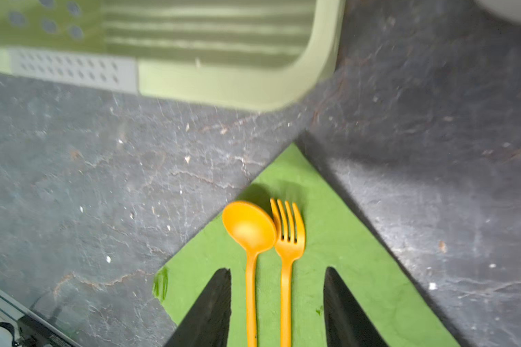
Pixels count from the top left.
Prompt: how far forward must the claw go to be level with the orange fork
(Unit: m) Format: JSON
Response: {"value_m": 0.055}

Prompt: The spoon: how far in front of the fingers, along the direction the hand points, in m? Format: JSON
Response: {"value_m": 0.060}

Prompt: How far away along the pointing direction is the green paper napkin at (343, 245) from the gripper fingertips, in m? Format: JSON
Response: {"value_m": 0.046}

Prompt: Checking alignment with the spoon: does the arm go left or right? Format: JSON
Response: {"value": "left"}

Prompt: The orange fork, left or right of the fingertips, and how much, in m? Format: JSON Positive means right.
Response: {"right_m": 0.011}

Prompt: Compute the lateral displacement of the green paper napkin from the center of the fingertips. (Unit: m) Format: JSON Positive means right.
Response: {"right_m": 0.045}

